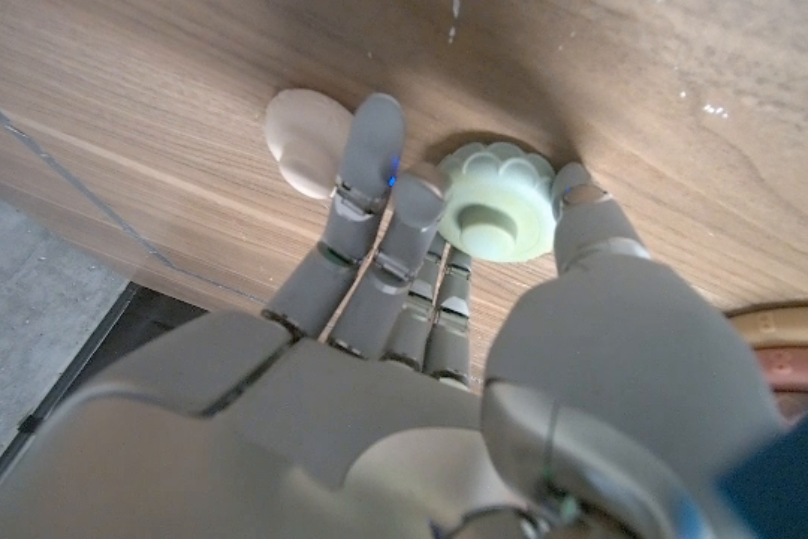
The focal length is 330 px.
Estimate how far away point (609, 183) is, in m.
0.135
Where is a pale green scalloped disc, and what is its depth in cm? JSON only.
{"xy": [497, 207], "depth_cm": 12.8}
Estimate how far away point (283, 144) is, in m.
0.145
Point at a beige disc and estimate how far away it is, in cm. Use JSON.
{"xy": [305, 142], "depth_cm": 13.9}
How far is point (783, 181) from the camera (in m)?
0.113
